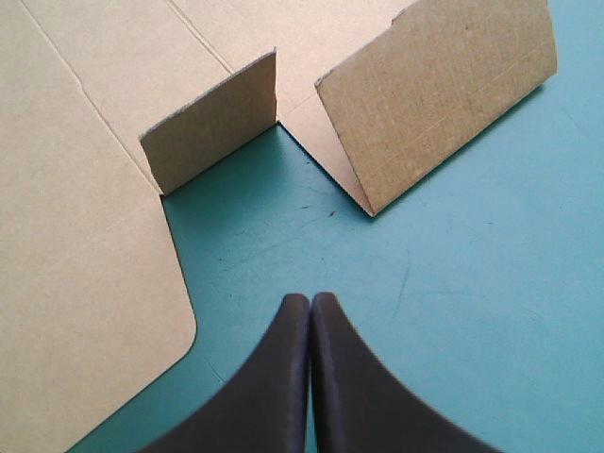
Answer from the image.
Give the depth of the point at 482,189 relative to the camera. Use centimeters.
It's 31.5 centimeters away.

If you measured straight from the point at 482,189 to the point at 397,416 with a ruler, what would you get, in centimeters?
About 27.2 centimeters apart.

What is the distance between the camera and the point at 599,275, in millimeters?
Looks like 289 millimeters.

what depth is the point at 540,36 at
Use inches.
Roughly 12.8 inches from the viewpoint.

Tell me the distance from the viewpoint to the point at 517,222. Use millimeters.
The depth is 304 millimeters.

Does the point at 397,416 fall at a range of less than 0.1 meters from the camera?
Yes.

